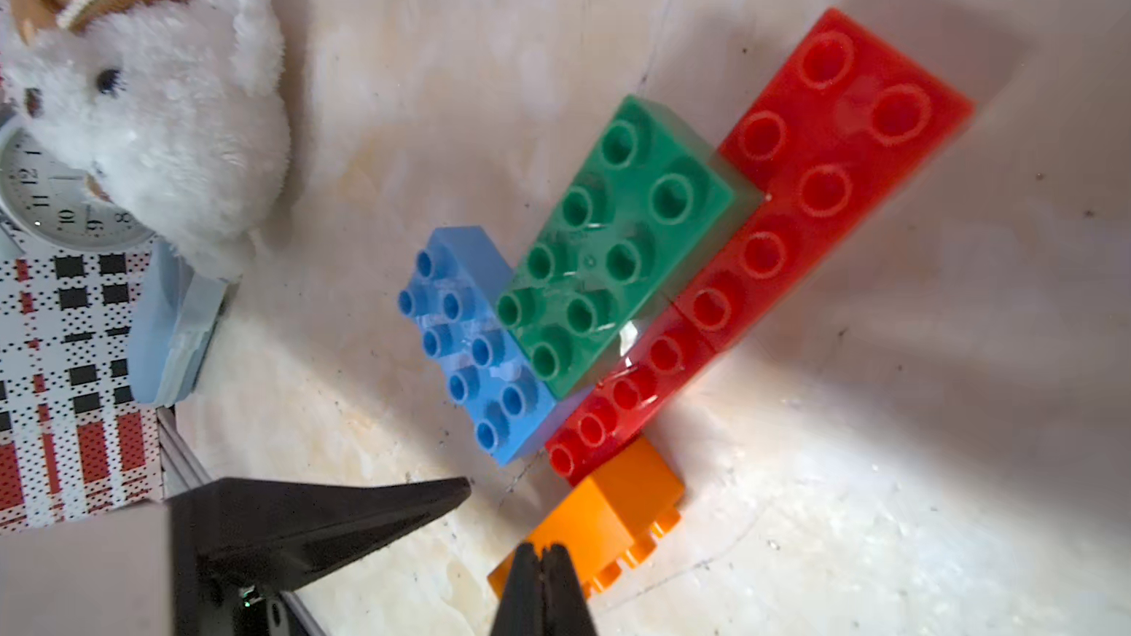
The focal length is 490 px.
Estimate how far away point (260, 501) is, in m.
0.144
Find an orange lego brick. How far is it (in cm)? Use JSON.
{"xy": [617, 511], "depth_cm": 12.8}
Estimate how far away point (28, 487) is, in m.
0.520
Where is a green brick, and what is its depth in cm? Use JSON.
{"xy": [656, 205], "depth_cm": 9.9}
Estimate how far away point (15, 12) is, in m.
0.289
